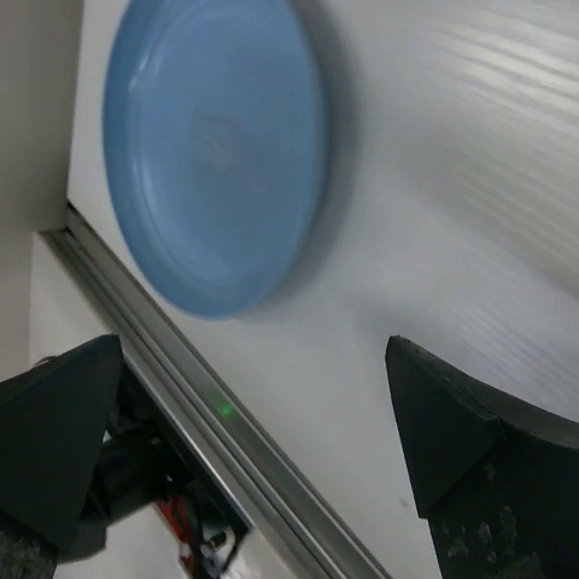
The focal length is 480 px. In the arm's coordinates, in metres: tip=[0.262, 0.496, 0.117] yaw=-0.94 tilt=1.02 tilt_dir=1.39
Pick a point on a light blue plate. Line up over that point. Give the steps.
Light blue plate: pixel (215, 111)
Spot straight below the gripper: (412, 302)
Gap right in the picture: about -0.128 m
Gap up in the picture: about 0.093 m
Picture right, in the arm's axes = (cos(yaw), sin(yaw)) = (cos(-0.94), sin(-0.94)) = (0.590, -0.808)
Picture up, in the arm's axes = (-sin(yaw), cos(yaw)) = (0.808, 0.590)
Move = gap right * picture right + gap up * picture up = -0.128 * (0.590, -0.808) + 0.093 * (0.808, 0.590) = (0.000, 0.158) m
Goal = tip + move = (0.262, 0.496) + (0.000, 0.158) = (0.262, 0.654) m
Distance to move = sqrt(0.000^2 + 0.158^2) = 0.158 m
Lined up before the move (within 0.02 m)? 0.158 >= 0.02, so no
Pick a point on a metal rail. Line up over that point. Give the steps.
Metal rail: pixel (255, 475)
Spot straight below the gripper: (412, 302)
Gap right in the picture: about -0.114 m
Gap up in the picture: about -0.144 m
Picture right, in the arm's axes = (cos(yaw), sin(yaw)) = (cos(-0.94), sin(-0.94)) = (0.590, -0.808)
Picture up, in the arm's axes = (-sin(yaw), cos(yaw)) = (0.808, 0.590)
Move = gap right * picture right + gap up * picture up = -0.114 * (0.590, -0.808) + (-0.144) * (0.808, 0.590) = (-0.184, 0.007) m
Goal = tip + move = (0.262, 0.496) + (-0.184, 0.007) = (0.078, 0.503) m
Distance to move = sqrt((-0.184)^2 + 0.007^2) = 0.184 m
Lined up before the move (within 0.02 m)? 0.184 >= 0.02, so no
